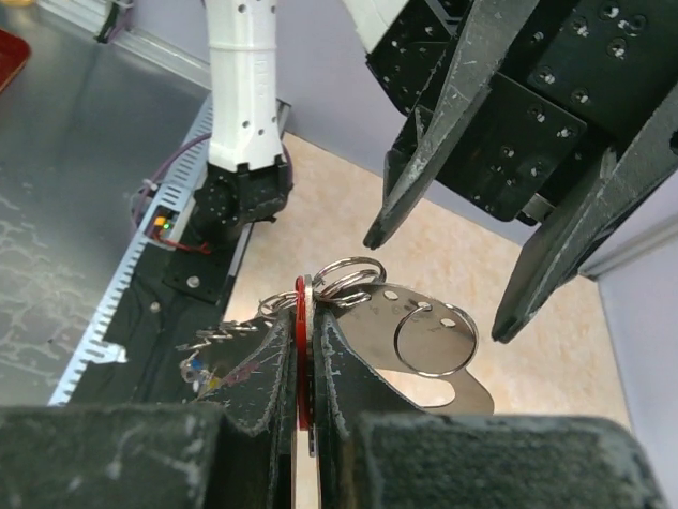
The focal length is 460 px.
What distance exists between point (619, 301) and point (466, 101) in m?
0.950

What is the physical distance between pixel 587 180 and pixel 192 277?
1.534 feet

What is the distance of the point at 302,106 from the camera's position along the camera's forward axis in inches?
31.03

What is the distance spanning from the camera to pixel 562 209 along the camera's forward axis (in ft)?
0.531

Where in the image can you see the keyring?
(403, 343)

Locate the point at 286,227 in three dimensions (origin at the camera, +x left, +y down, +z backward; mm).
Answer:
(76, -38, -662)

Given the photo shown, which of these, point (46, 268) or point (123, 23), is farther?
point (123, 23)

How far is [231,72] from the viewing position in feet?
1.398

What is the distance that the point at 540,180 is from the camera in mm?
187

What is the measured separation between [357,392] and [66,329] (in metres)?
0.466

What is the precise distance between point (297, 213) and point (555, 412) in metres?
0.500

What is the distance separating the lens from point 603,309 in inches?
36.63

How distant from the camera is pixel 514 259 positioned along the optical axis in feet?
2.859

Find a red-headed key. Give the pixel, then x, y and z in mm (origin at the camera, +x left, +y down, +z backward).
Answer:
[300,309], at (11, 15, -128)

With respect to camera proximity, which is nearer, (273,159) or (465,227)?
(273,159)

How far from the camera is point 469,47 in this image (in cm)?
15.2

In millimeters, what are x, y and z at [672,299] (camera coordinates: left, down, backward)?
(-593, 80, -840)

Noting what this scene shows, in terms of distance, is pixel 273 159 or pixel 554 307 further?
pixel 554 307

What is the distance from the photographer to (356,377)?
0.091 metres
